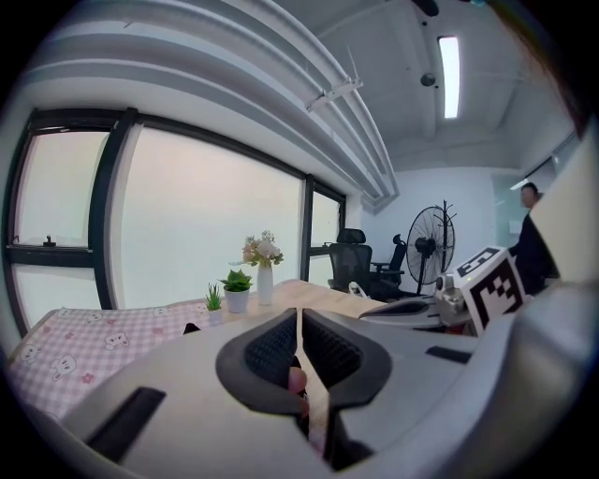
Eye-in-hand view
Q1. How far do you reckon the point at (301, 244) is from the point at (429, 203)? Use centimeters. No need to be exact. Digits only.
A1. 264

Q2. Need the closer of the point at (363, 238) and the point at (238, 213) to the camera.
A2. point at (238, 213)

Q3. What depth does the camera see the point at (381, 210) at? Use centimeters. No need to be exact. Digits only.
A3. 276

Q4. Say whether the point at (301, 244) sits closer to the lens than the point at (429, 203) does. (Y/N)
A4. Y.

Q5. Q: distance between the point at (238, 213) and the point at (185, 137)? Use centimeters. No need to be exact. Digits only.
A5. 71

